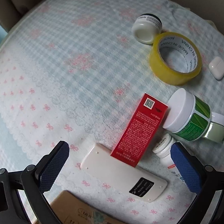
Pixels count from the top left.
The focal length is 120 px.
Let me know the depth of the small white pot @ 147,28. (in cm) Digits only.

19.2

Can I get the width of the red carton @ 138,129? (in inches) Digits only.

1.6

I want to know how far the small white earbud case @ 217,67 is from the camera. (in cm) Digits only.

20.5

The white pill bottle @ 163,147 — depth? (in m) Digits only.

0.179

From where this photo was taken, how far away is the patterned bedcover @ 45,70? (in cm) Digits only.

22.7

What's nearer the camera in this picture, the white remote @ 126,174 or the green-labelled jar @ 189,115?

green-labelled jar

